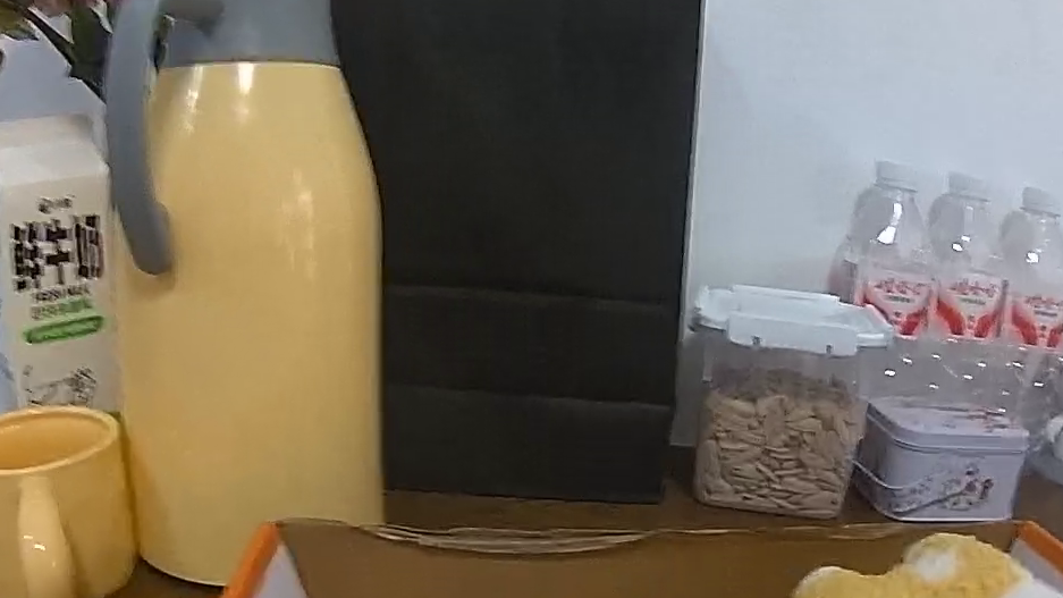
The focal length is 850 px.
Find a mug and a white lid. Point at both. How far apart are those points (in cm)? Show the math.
Mug: at (38, 479), depth ≈ 31.6 cm
White lid: at (756, 316), depth ≈ 48.3 cm
Offset across the image ≈ 35.0 cm
Depth offset = 48.3 - 31.6 = 16.7 cm
Straight-line distance = sqrt(offset across the image^2 + depth offset^2) = sqrt(35.0^2 + 16.7^2) = 38.8 cm
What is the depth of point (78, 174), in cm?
41.9
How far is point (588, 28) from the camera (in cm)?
44.7
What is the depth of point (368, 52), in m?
0.46
